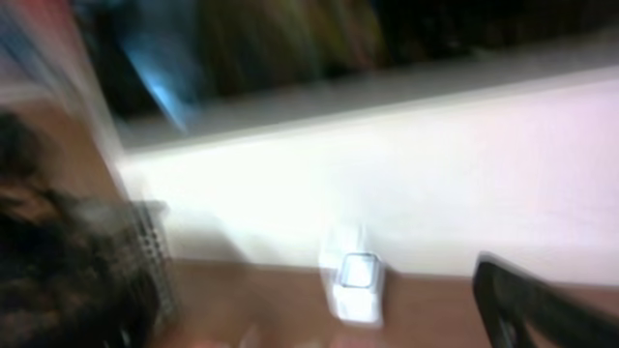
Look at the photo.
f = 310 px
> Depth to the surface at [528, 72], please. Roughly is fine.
0.43 m
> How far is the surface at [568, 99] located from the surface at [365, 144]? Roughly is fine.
0.27 m
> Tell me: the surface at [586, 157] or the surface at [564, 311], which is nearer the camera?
The surface at [564, 311]
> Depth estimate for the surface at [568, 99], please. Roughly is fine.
0.40 m
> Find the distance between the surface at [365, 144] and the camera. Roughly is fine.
0.52 m
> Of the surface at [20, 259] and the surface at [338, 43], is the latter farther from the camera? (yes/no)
Yes
